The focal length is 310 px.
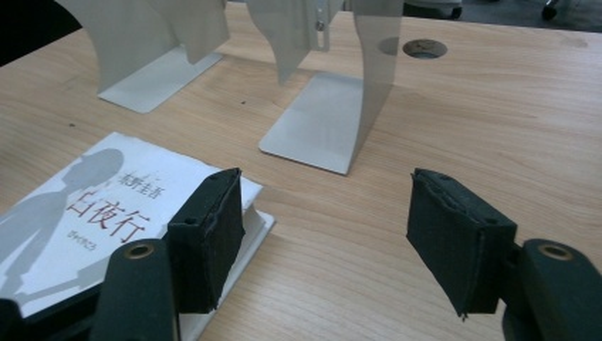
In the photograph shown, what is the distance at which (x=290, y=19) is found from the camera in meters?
0.280

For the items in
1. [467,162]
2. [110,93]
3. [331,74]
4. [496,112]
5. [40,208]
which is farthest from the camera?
[110,93]

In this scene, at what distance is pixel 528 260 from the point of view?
0.203 ft

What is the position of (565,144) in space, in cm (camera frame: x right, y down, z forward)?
(20.3, -2.0, 23.4)

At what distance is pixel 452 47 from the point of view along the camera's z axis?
348 millimetres

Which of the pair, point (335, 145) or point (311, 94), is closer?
point (335, 145)

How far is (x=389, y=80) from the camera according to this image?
0.286 m

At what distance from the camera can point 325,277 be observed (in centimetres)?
18.7

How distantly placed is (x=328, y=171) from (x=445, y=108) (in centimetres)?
12.7

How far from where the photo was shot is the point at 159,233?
169 millimetres

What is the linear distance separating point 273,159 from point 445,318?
0.535 feet

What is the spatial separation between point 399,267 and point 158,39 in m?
0.394

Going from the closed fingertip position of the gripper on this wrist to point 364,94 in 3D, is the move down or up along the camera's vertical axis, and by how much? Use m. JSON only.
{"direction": "up", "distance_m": 0.059}

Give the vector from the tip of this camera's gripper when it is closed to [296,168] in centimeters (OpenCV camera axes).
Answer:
(-1.2, -0.8, 13.6)

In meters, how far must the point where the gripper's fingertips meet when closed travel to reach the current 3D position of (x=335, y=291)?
0.095

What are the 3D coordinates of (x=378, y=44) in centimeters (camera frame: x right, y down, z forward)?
(5.6, -9.0, 22.0)

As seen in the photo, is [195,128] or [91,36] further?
[91,36]

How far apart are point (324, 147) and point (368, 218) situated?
75 millimetres

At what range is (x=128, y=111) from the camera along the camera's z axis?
0.333 meters

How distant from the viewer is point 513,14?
157.1 cm

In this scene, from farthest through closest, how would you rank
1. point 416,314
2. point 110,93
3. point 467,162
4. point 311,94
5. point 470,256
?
point 110,93 > point 311,94 > point 467,162 > point 416,314 > point 470,256

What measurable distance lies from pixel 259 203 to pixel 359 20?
0.454 ft

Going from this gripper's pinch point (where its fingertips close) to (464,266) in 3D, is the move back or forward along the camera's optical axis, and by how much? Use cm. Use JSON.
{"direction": "back", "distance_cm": 4.1}

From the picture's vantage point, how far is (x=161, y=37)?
39.9 centimetres

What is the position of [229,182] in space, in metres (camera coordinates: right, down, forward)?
(-0.020, 0.004, 0.089)

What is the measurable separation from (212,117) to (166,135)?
4.7 centimetres

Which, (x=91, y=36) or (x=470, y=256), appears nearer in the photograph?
(x=470, y=256)
